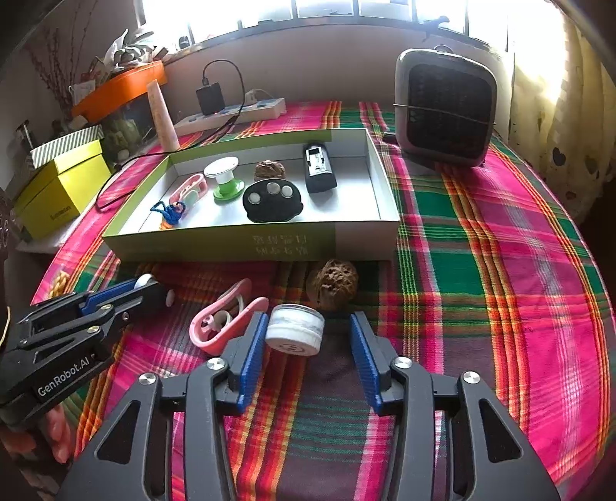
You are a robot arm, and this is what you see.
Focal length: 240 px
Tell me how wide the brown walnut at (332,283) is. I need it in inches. About 1.1 in.
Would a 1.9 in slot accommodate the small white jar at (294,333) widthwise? Yes.
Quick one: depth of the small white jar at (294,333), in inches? About 4.0 in.
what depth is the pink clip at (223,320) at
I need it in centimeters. About 12.5 cm.
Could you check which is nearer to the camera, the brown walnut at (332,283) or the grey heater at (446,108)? The brown walnut.
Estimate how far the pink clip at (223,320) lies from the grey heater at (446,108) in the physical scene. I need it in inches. About 10.8 in.
